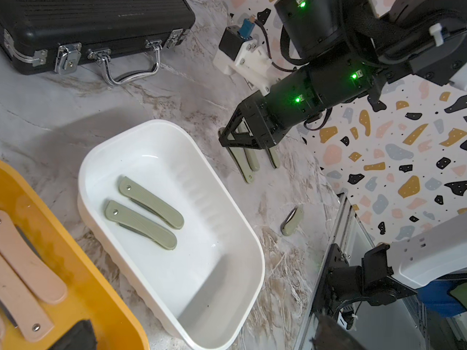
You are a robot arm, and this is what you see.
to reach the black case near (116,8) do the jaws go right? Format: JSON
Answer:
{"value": false}
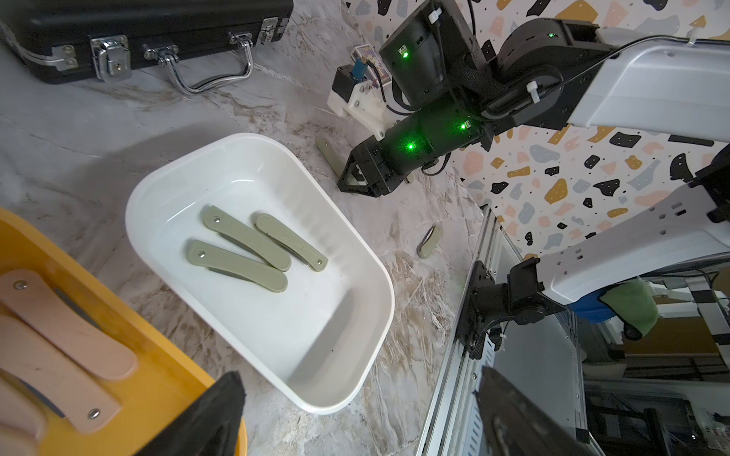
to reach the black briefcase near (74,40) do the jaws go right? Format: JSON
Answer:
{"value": false}
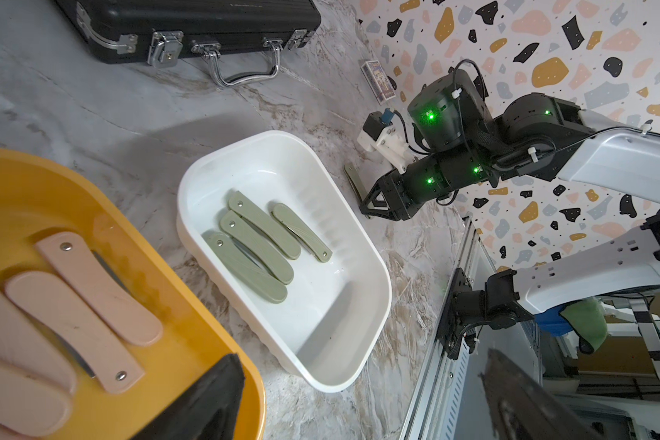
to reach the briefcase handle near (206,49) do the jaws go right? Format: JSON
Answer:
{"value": false}
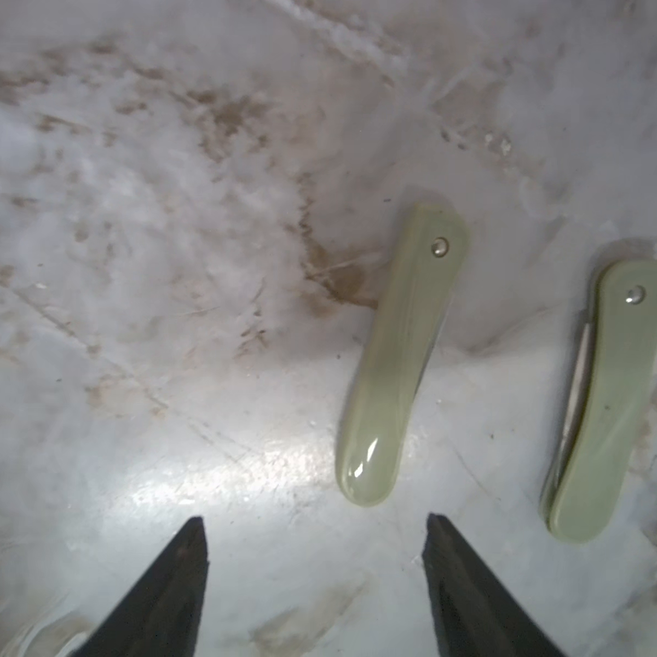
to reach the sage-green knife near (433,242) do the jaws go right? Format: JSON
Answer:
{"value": true}
